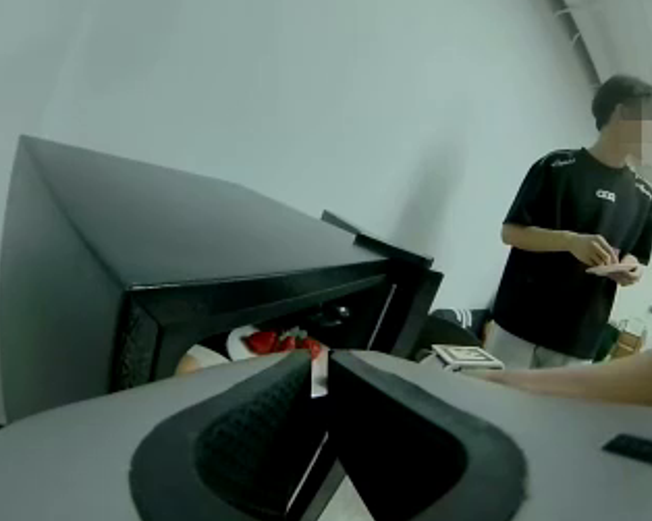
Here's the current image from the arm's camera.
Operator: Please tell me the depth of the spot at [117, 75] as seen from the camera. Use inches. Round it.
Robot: Approximately 23 in.
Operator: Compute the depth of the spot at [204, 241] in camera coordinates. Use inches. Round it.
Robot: The spot at [204, 241] sits about 7 in away.
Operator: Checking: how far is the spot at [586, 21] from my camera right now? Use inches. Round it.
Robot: Approximately 56 in.
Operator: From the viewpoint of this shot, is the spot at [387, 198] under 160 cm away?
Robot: yep
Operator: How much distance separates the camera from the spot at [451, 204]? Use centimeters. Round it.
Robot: Around 144 cm.
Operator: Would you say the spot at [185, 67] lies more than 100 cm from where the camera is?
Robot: nope
